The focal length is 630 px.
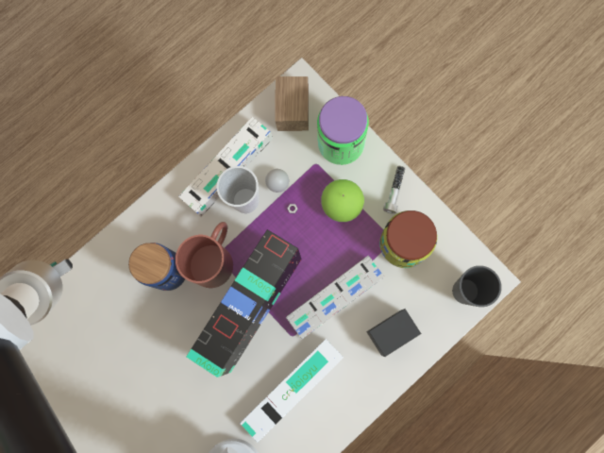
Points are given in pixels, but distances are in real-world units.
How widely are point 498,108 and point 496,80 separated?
9.6 centimetres

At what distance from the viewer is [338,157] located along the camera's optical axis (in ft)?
3.641

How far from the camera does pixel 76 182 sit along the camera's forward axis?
211.8cm

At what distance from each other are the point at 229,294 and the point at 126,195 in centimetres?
122.9

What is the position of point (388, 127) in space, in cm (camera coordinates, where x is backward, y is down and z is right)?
(-211.0, -32.8, 28.7)

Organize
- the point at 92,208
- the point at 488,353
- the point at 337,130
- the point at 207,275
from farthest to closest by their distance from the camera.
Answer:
1. the point at 92,208
2. the point at 488,353
3. the point at 207,275
4. the point at 337,130

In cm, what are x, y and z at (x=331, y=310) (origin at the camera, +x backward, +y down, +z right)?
(-108.1, 14.2, 5.1)

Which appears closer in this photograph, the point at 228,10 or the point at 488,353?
the point at 488,353

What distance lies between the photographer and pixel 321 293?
3.565 feet

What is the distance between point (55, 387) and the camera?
1114 millimetres

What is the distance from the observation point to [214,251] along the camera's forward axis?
1.141m

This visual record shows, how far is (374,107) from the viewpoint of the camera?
2.124m

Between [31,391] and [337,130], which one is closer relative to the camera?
[31,391]

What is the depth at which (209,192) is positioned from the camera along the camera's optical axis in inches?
44.15

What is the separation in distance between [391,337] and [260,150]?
16.18 inches

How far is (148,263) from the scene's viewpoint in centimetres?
101.3

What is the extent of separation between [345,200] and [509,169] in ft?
3.826
